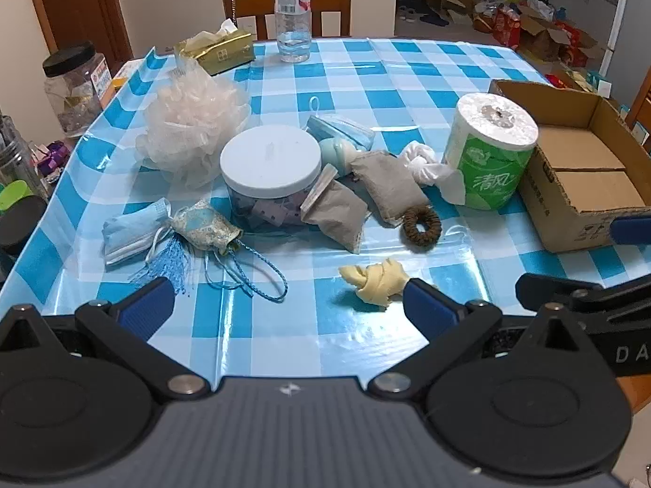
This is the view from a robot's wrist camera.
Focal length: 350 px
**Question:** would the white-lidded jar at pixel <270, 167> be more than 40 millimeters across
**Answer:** Yes

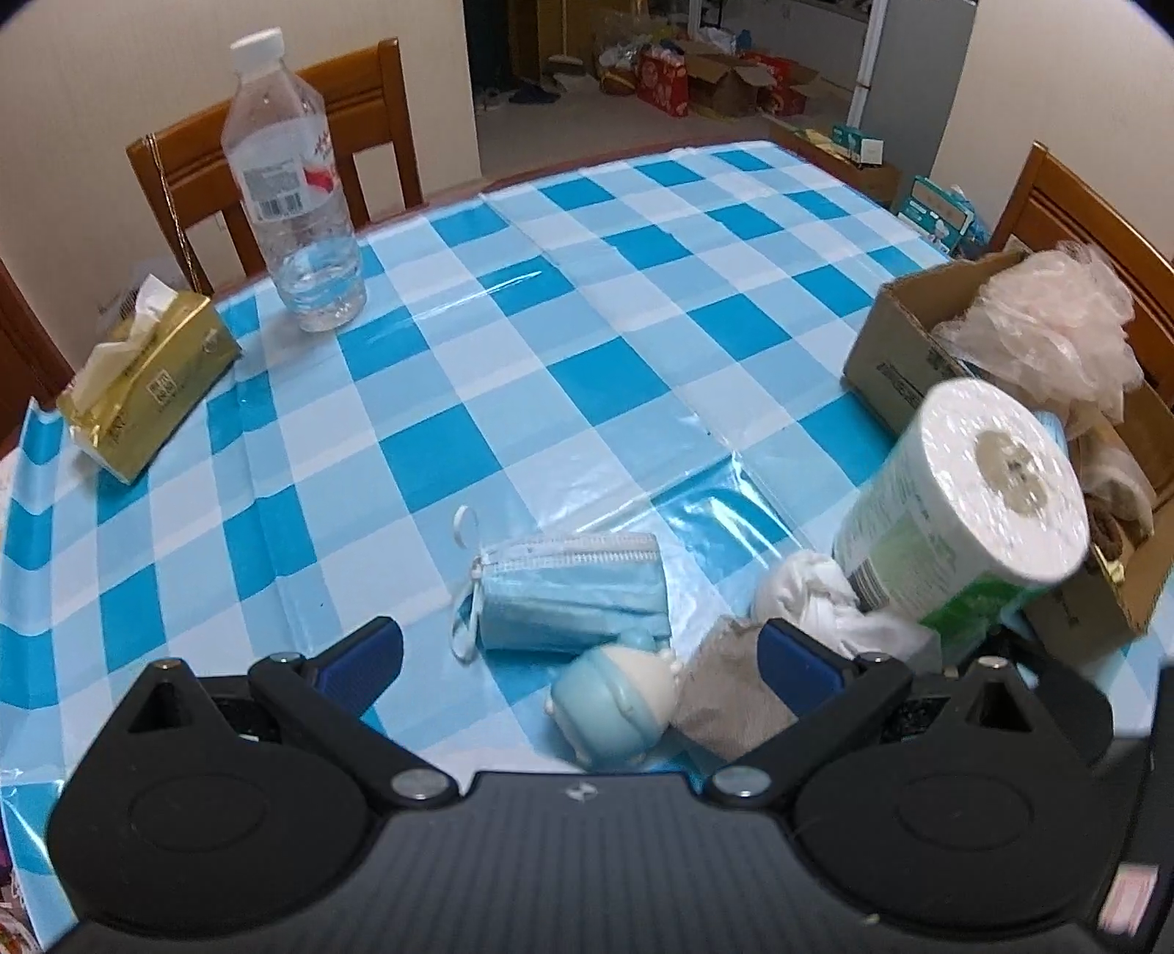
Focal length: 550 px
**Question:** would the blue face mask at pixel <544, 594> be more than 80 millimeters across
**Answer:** No

